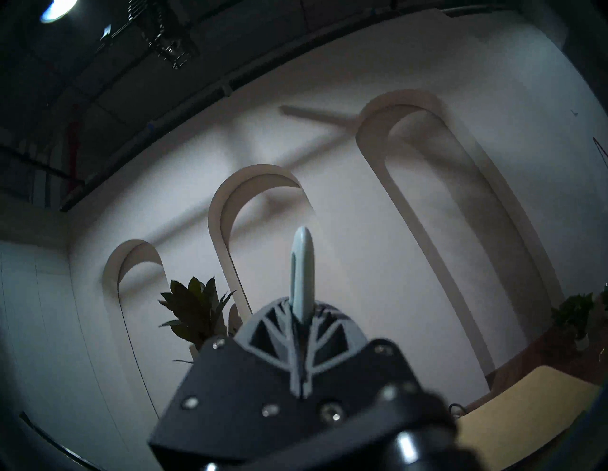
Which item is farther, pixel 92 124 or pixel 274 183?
pixel 92 124

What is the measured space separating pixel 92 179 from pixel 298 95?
2.21 m

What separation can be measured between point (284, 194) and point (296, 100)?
2.586 feet

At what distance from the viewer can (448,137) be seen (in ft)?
5.66

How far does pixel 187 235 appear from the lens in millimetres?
1797

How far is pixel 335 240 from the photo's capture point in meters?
1.56

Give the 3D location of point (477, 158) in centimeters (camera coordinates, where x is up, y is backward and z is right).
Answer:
(58.3, -157.7, 134.1)

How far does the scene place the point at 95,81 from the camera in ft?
8.24

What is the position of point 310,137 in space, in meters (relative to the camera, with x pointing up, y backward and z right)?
(0.755, -1.755, 0.072)

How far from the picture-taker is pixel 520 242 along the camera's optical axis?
4.785 ft

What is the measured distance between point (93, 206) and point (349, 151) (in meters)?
2.57

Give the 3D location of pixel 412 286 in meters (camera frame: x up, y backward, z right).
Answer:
(-0.324, -1.406, 0.700)

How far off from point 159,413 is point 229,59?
4472 millimetres

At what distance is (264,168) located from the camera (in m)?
1.86

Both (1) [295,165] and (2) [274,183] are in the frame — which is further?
(2) [274,183]

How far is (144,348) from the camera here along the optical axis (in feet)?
6.21

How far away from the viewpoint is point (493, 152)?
144.5cm

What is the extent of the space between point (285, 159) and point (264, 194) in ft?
1.19

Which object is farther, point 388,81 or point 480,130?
point 388,81

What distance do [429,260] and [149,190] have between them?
239.2 cm

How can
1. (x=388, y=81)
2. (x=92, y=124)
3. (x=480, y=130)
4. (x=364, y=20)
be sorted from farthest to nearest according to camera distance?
(x=92, y=124)
(x=364, y=20)
(x=388, y=81)
(x=480, y=130)

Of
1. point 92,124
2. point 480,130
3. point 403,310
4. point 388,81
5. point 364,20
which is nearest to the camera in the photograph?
point 403,310

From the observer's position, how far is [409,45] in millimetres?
1764
